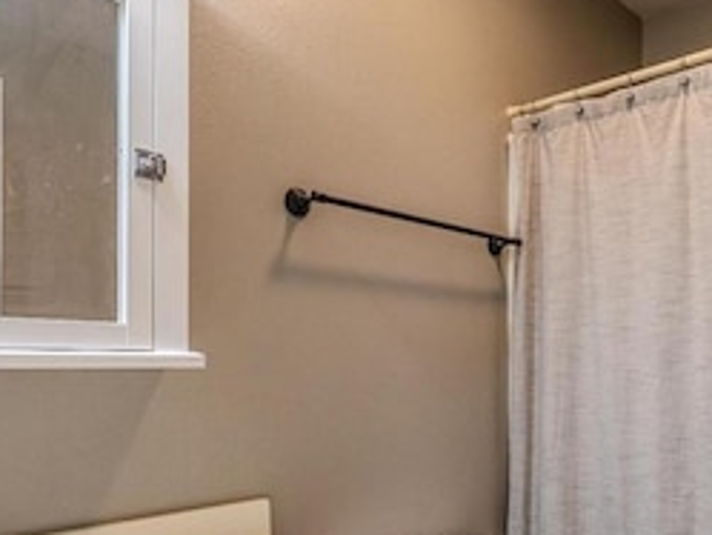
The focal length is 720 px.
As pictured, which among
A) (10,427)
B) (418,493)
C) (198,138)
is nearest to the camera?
(10,427)

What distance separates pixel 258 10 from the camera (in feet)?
4.91

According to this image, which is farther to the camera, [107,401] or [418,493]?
[418,493]

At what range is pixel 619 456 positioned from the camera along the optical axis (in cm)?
159

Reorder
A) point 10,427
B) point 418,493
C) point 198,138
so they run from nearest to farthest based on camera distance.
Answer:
point 10,427 < point 198,138 < point 418,493

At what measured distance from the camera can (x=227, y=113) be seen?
4.68 feet

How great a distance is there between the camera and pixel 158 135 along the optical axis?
1246 millimetres

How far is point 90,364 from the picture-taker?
1.10 metres

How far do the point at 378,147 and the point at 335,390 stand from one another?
0.54m

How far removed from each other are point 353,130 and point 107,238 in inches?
23.7

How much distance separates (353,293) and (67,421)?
1.96ft

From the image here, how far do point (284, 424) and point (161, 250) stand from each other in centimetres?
42

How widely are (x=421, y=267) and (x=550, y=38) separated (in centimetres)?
86

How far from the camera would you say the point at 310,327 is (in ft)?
4.93

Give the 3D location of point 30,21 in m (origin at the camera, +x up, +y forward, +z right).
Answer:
(0.33, 1.20, -0.43)

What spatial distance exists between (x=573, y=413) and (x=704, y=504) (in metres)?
0.40

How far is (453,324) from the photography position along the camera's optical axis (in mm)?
1768

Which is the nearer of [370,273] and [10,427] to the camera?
[10,427]

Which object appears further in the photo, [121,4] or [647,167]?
[647,167]

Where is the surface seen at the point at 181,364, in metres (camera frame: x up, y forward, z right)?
(-0.16, 1.18, -0.25)

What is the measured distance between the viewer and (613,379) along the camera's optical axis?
1.62 meters

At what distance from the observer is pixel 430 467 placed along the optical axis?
1671 millimetres

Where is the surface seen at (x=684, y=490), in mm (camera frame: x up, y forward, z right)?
(-499, 1457, 740)
